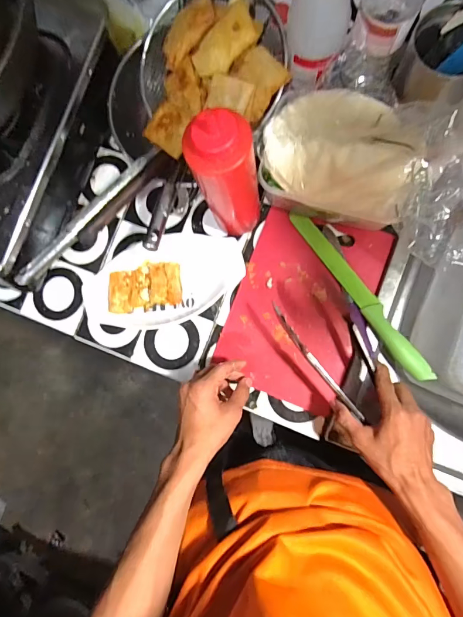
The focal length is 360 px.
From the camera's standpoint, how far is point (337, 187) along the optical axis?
446mm

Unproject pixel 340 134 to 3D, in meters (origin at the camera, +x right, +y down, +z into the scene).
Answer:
(0.135, -0.215, 0.449)

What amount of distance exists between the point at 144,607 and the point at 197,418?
170mm

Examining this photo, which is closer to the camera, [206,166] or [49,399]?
[206,166]

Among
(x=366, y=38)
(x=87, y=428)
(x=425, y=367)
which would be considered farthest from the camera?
(x=87, y=428)

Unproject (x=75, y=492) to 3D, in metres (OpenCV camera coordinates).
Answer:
(-0.556, 0.657, 1.293)

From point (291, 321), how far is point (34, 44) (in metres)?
0.459

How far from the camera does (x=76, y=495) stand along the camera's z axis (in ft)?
4.243

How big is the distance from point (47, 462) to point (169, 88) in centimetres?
132.8

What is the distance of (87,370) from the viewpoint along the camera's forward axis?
1.336m

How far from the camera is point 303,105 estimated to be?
45.4 cm

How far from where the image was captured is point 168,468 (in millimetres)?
389

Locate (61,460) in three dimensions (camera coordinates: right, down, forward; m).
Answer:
(-0.617, 0.555, 1.319)

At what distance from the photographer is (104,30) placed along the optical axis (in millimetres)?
481

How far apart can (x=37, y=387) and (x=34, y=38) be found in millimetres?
1228

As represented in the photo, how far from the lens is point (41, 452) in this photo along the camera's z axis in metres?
1.334

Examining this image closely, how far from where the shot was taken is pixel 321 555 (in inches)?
13.20

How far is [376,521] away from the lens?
38.0 centimetres

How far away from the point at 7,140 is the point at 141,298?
10.77 inches

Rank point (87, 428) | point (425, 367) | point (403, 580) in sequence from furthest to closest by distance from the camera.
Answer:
point (87, 428), point (425, 367), point (403, 580)

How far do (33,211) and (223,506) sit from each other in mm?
435

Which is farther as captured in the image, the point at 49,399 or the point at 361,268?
the point at 49,399

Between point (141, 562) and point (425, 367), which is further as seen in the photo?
point (425, 367)
